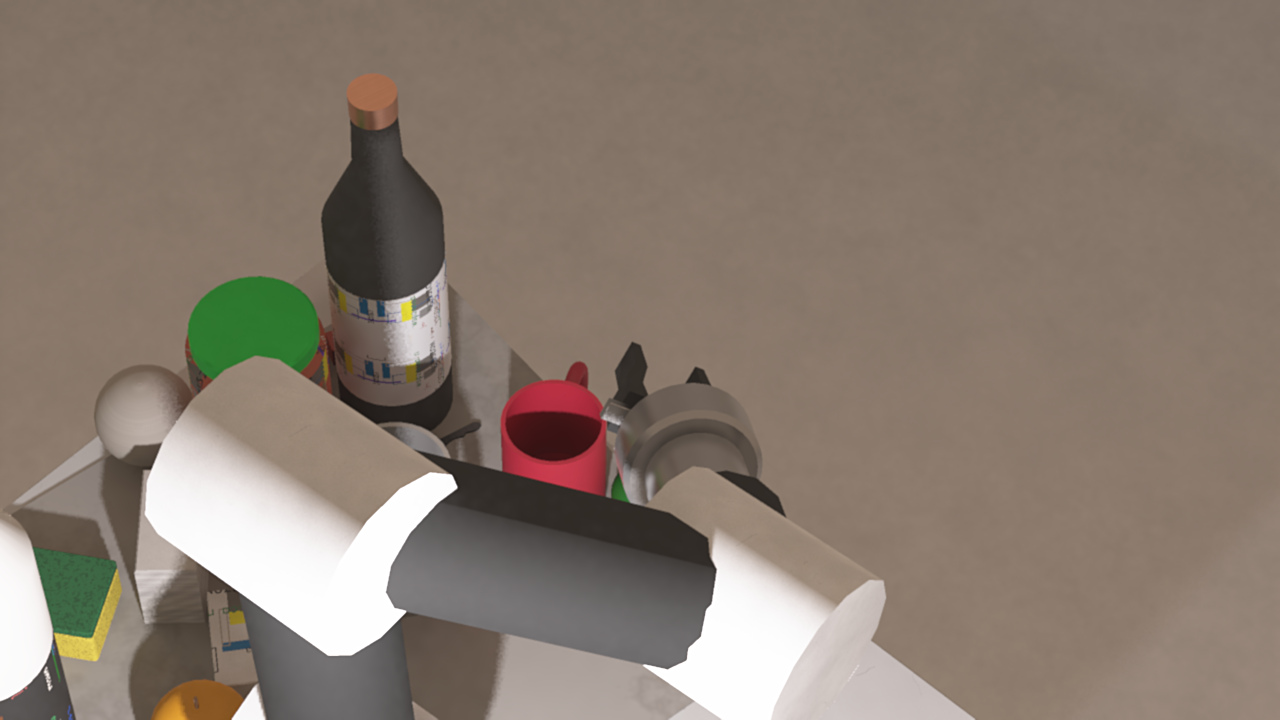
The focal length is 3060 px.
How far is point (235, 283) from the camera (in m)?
1.919
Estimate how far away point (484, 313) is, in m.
3.128
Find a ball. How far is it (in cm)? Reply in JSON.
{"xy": [139, 411], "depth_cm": 196.5}
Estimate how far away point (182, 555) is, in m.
1.899
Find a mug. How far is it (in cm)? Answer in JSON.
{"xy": [556, 433], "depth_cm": 200.3}
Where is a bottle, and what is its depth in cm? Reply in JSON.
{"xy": [387, 272], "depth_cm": 188.8}
